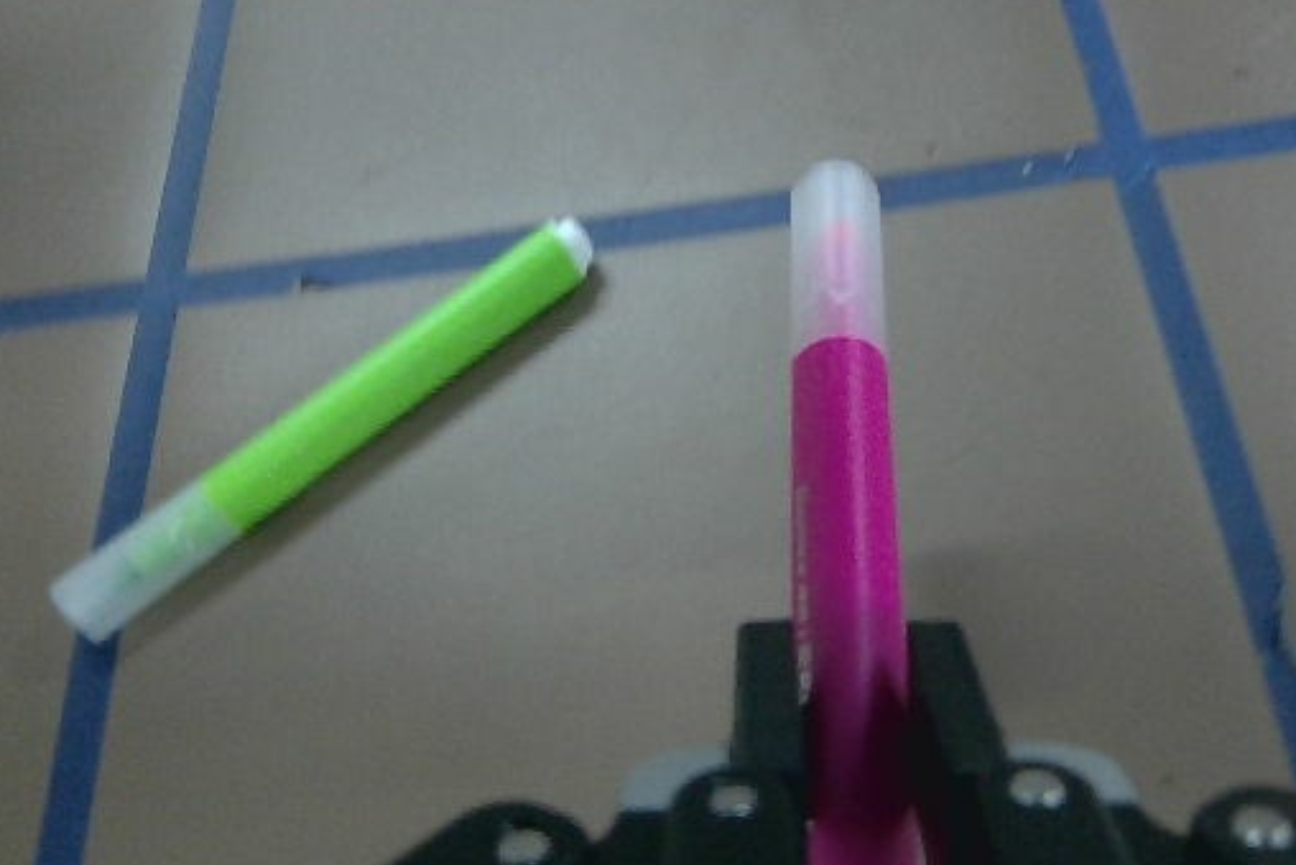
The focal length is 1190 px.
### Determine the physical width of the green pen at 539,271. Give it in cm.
about 1.6 cm

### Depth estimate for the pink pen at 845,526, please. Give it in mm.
about 166 mm

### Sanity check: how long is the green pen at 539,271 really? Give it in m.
about 0.133 m

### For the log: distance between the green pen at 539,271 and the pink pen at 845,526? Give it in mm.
about 129 mm

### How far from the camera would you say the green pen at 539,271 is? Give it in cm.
about 27.3 cm

